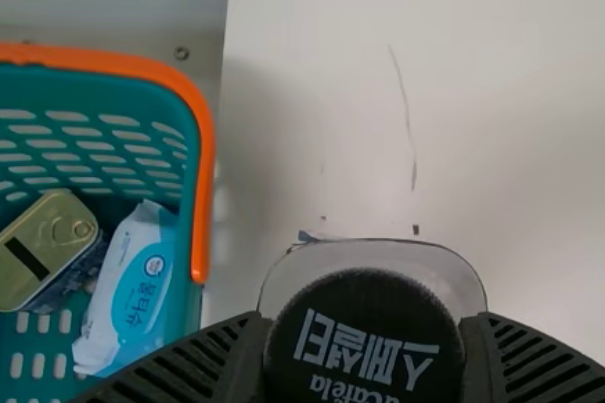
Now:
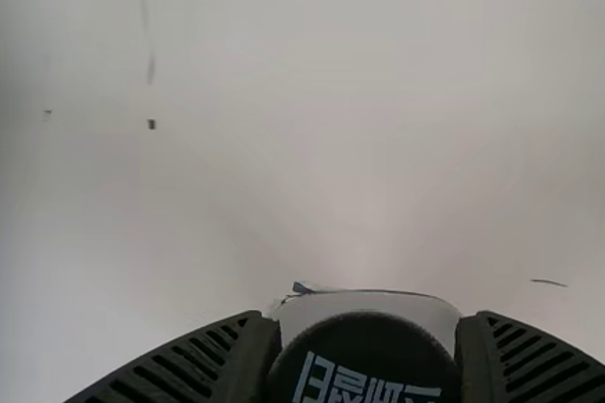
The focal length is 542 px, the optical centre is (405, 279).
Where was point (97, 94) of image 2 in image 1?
[365, 200]
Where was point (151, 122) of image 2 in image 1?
[415, 227]
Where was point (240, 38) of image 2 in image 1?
[493, 143]
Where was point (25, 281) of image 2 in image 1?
hidden
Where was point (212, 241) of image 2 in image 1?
hidden
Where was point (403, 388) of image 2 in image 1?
moved
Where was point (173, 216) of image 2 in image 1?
hidden
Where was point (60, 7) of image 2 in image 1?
[331, 115]
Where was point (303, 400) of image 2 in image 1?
moved
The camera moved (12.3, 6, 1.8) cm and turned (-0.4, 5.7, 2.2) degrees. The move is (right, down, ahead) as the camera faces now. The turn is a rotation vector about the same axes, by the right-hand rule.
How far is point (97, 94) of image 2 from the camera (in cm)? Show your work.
Same point in image 1: (365, 200)
Lens distortion: small
Corrected for the turn = (365, 200) rotated by (0.4, -5.7, -2.2) degrees = (307, 198)
Shift in x = 307 − 97 = 210 px
Pixels from centre = 307 − 405 = -98 px
Depth = (focal length × move right − pixels from centre × move ahead) / shift = (542 × 12.3 − (-98) × 1.8) / 210 = (6666.6 − (-176.4)) / 210 = 6843 / 210 = 32.6 cm
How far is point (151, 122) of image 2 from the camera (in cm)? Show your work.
Same point in image 1: (415, 227)
Lens distortion: small
Corrected for the turn = (415, 227) rotated by (0.4, -5.7, -2.2) degrees = (359, 224)
Shift in x = 359 − 151 = 208 px
Pixels from centre = 359 − 405 = -46 px
Depth = (focal length × move right − pixels from centre × move ahead) / shift = (542 × 12.3 − (-46) × 1.8) / 208 = (6666.6 − (-82.8)) / 208 = 6749.4 / 208 = 32.4 cm
